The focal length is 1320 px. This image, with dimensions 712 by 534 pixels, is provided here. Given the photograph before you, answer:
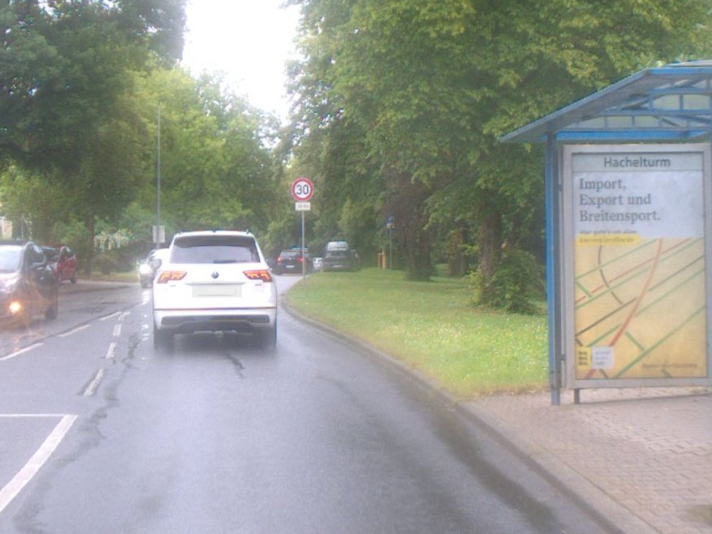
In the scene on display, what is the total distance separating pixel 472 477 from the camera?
8451 mm

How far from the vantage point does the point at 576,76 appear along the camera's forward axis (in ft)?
75.4

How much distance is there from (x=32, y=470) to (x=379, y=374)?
6665 mm

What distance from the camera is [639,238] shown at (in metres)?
11.5

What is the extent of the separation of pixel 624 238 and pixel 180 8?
3574cm

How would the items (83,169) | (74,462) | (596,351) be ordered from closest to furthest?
1. (74,462)
2. (596,351)
3. (83,169)

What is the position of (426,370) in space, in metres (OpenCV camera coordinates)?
(0.76, 1.07, 14.45)

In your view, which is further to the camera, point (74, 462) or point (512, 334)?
point (512, 334)

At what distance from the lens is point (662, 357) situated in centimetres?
1152

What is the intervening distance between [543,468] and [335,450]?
1.58 meters

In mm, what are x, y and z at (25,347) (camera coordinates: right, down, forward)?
(-4797, 1110, 19065)

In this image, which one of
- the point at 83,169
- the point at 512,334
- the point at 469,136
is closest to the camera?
the point at 512,334

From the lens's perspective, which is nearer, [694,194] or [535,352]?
[694,194]

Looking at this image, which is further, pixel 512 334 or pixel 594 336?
pixel 512 334

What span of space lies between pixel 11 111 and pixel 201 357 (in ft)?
90.0

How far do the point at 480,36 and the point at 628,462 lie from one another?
1574 cm

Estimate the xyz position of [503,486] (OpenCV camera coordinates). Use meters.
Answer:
(0.92, 1.30, 8.30)

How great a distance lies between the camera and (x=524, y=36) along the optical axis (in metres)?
24.0

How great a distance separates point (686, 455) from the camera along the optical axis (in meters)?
8.58

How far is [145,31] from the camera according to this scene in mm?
47308

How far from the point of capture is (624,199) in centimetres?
1146

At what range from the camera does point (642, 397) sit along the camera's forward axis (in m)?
11.4

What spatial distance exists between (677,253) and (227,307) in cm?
803
